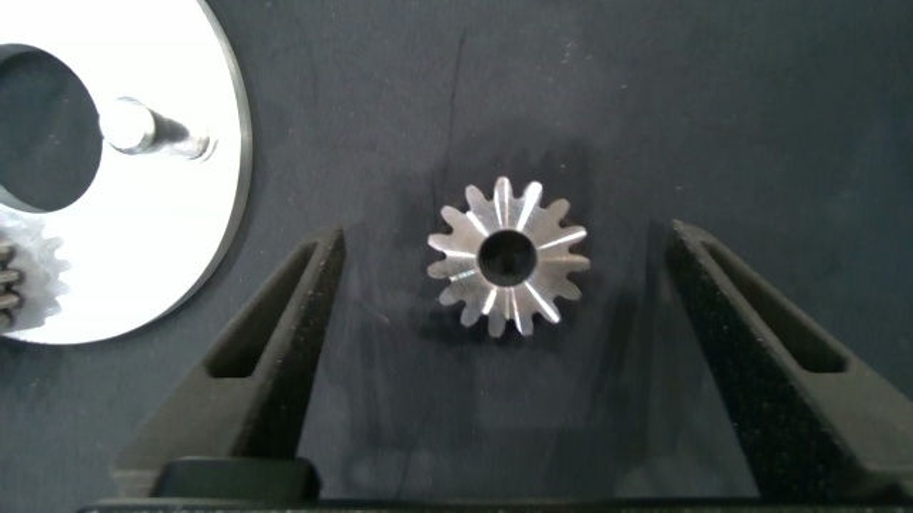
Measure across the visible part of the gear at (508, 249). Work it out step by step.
True size ≈ 3.7 cm
Edges: (508, 180), (508, 319)
Apparent size = 319 - 180 = 139 px
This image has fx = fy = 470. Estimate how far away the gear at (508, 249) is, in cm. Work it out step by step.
Depth = focal length * true size / apparent size = 470 * 3.7 / 139 = 12.5 cm
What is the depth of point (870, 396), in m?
0.07
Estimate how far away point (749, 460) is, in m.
0.09
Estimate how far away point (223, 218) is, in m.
0.14
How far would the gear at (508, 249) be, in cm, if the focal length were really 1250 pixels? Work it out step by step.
Depth = focal length * true size / apparent size = 1250 * 3.7 / 139 = 33.3 cm
